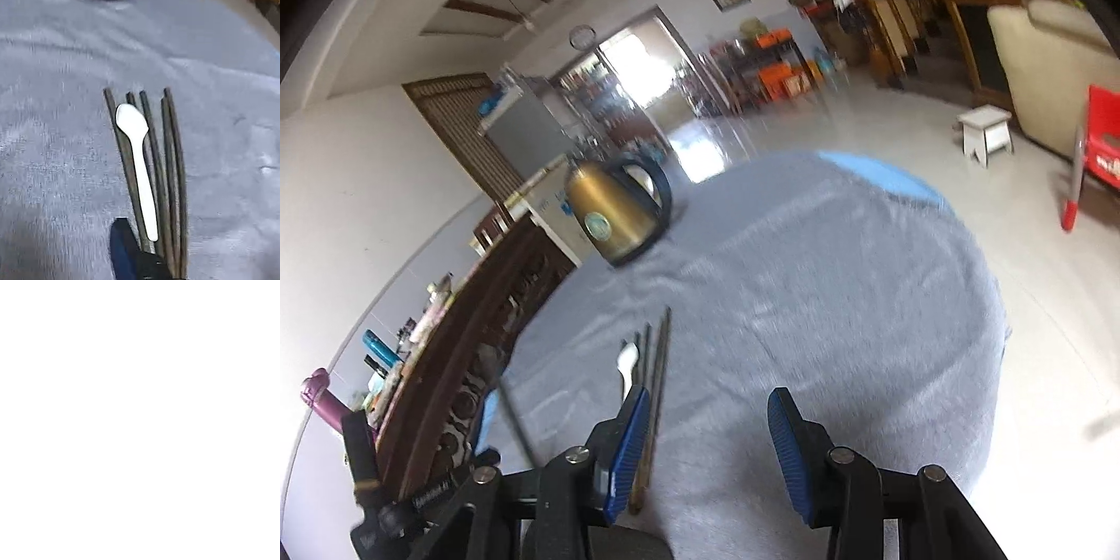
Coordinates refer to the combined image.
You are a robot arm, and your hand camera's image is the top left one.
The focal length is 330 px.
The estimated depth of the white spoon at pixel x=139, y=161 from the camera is 29.9 centimeters.
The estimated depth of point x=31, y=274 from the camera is 20.0 centimeters.
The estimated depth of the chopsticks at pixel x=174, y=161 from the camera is 31.8 centimeters.
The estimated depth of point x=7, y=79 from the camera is 30.1 centimeters.
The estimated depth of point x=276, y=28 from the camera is 277.5 centimeters.
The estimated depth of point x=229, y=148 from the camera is 36.6 centimeters.
